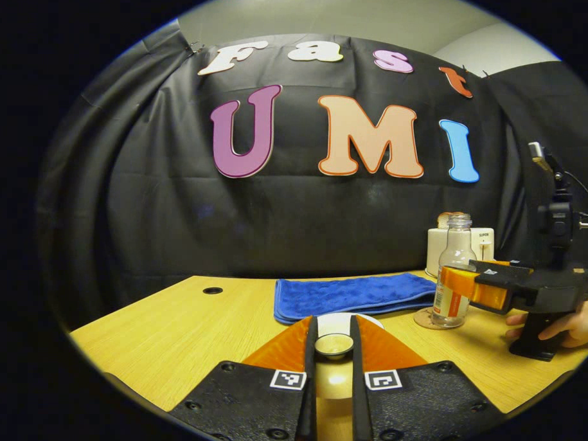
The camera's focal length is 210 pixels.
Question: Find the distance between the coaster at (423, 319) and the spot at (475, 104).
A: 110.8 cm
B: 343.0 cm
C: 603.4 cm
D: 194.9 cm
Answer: A

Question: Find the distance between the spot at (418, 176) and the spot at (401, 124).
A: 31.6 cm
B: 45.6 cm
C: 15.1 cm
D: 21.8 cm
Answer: D

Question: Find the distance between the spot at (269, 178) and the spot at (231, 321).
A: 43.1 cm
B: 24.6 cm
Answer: A

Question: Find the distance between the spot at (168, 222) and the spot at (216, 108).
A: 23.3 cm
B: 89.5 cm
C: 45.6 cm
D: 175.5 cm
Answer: C

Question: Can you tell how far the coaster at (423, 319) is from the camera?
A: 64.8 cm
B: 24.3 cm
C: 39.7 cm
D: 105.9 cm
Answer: B

